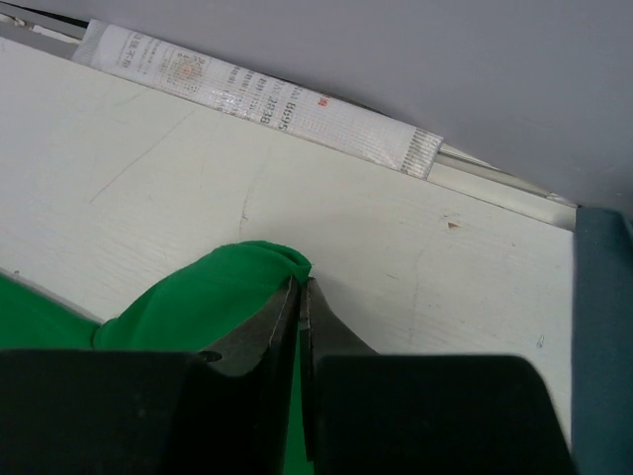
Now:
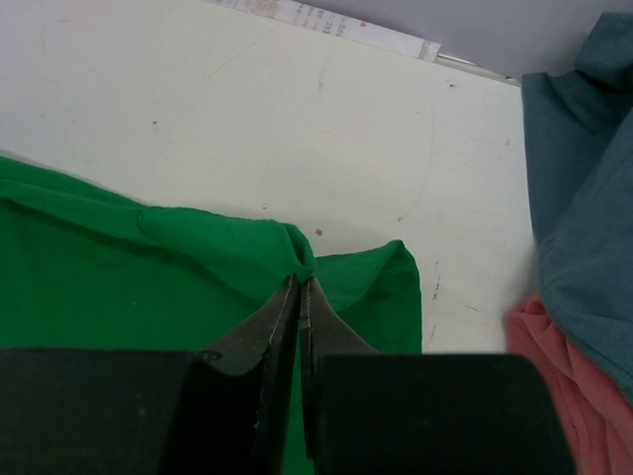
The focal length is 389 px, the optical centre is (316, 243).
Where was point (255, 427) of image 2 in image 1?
on the gripper
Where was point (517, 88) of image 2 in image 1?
[567, 233]
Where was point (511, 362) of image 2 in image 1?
on the gripper
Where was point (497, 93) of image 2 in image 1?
[528, 242]
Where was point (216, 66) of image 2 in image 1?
[103, 182]
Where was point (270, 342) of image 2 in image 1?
on the gripper
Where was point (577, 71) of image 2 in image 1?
out of view
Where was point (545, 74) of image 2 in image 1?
[617, 214]
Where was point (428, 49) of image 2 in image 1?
[420, 149]
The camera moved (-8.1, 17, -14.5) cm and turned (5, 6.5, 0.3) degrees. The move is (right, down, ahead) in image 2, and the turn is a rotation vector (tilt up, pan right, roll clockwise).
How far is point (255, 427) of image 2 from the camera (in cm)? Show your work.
Same point in image 1: it moves with the camera, so can't triangulate
Estimated depth ≈ 5.7 cm
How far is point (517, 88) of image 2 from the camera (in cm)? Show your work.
Same point in image 1: (567, 233)
Lens distortion: small
Corrected for the turn = (567, 233) rotated by (-5, -6.5, -0.3) degrees = (509, 265)
Shift in y = 265 - 88 = 177 px
Pixels from centre = 265 - 243 = 22 px
Depth = (focal length · move down - pixels from centre · move ahead) / shift = (389 · 17 - 22 · (-14.5)) / 177 = (6613 - (-319)) / 177 = 6932 / 177 = 39.2 cm
